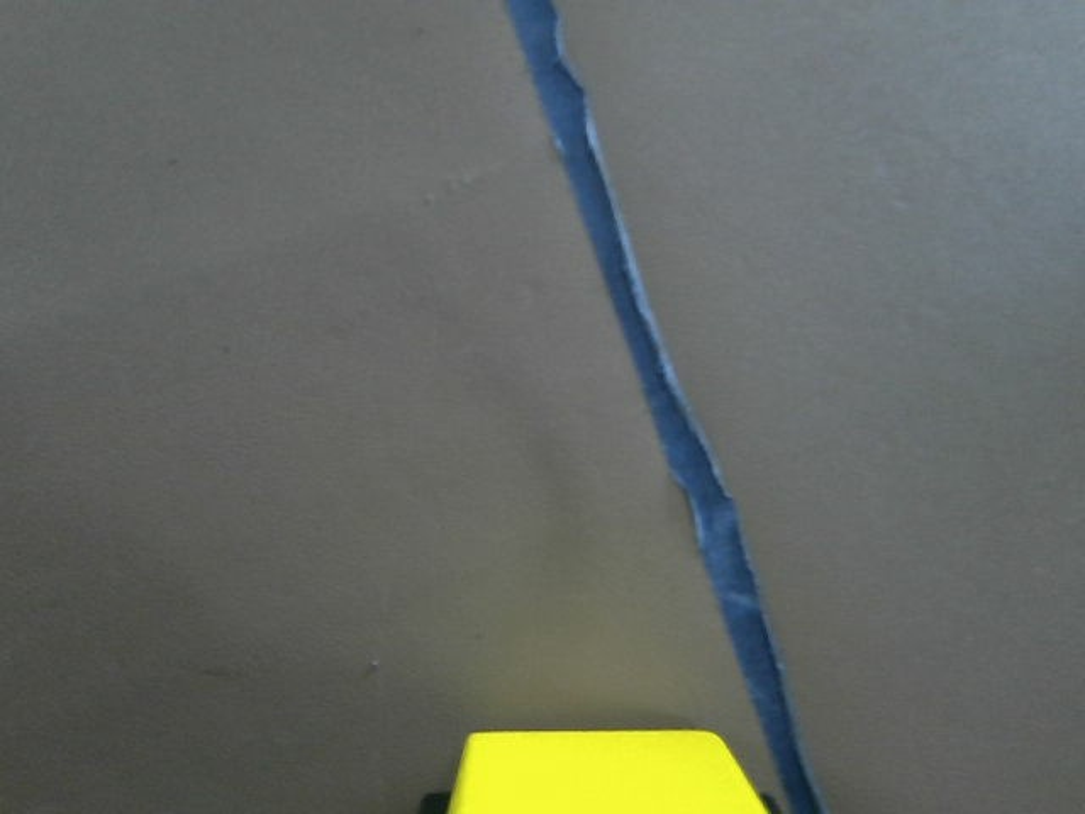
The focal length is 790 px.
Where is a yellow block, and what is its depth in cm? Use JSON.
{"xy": [668, 770], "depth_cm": 13.7}
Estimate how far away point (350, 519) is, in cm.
15.9
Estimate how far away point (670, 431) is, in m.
0.161
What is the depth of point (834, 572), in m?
0.160
